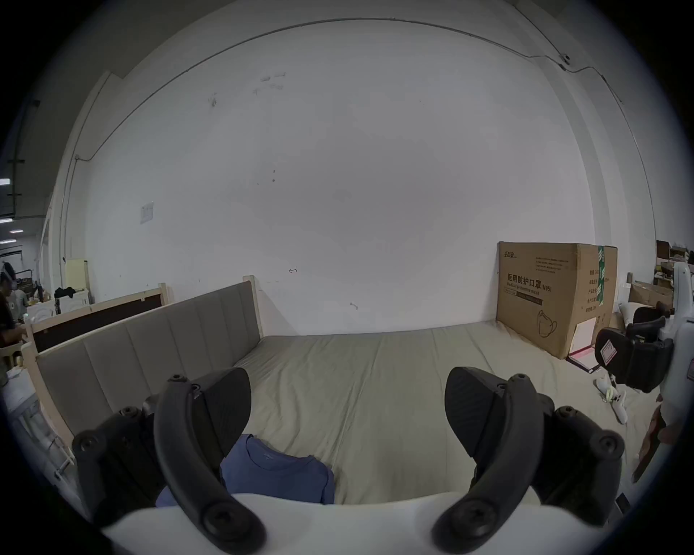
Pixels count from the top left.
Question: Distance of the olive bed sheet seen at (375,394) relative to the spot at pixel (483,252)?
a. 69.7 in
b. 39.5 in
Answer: b. 39.5 in

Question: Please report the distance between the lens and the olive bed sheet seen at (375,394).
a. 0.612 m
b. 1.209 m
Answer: a. 0.612 m

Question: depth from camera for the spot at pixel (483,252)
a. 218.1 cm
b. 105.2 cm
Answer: b. 105.2 cm

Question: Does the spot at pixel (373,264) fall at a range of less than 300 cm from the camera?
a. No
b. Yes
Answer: b. Yes

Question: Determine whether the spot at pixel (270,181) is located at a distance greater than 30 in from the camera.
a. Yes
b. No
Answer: a. Yes

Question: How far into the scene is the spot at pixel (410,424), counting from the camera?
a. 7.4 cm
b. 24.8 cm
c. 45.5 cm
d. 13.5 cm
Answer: c. 45.5 cm

